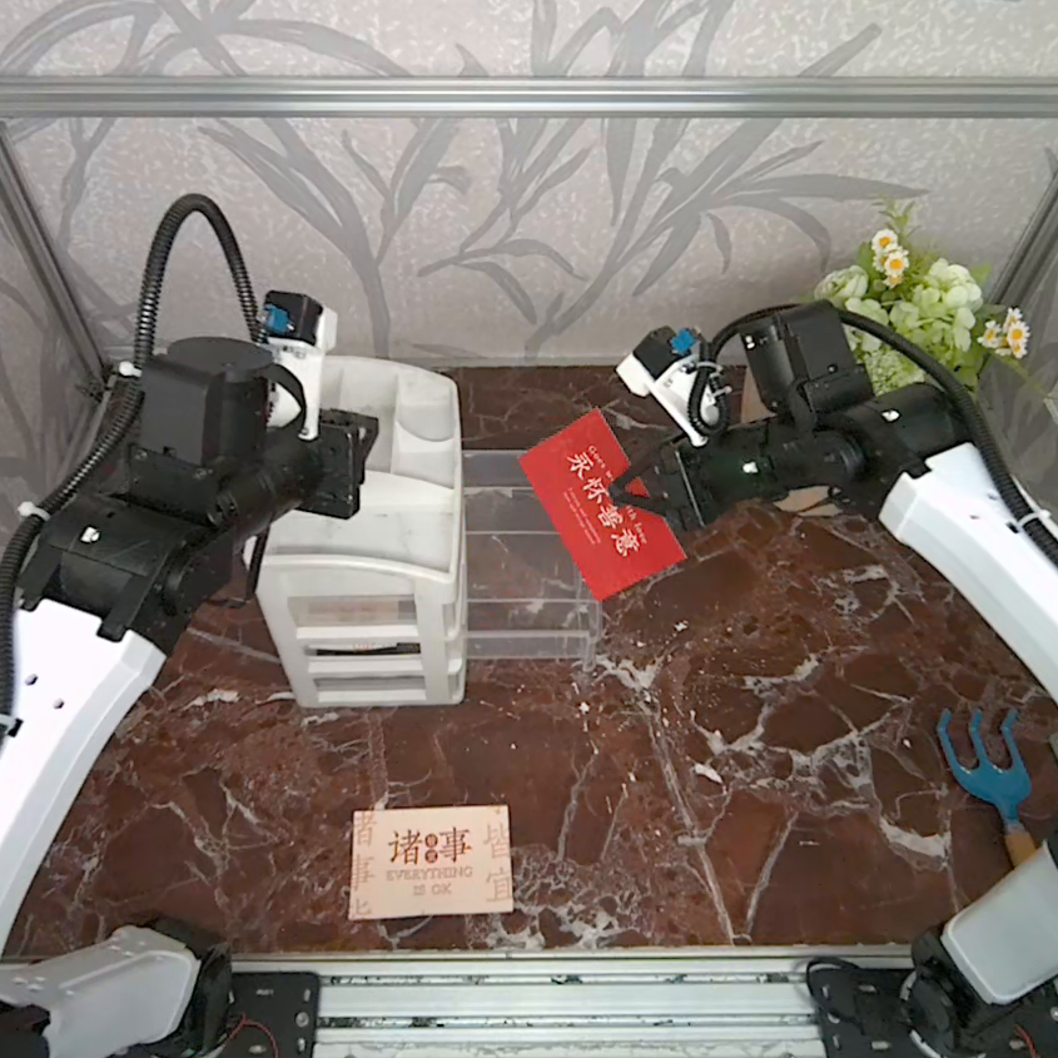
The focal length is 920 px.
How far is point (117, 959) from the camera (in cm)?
58.5
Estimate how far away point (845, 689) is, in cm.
94.1
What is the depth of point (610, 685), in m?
0.950
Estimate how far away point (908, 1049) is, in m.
0.734
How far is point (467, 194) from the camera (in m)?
1.079
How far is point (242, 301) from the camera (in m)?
0.579
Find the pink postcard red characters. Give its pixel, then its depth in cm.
(407, 862), 83.6 cm
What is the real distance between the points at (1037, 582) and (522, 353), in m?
0.847
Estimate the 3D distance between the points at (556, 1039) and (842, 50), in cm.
96.4
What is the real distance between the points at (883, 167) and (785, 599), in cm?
50.6
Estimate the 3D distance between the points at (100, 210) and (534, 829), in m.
0.838
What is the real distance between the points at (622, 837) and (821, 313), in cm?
51.6
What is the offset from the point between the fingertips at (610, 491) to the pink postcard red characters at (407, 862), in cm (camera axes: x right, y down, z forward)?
-17.6, 33.9, 6.3
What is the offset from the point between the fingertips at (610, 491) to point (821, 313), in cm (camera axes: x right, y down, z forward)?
12.2, -12.7, -15.7
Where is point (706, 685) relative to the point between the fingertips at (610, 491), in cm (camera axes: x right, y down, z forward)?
12.0, 20.7, 17.1
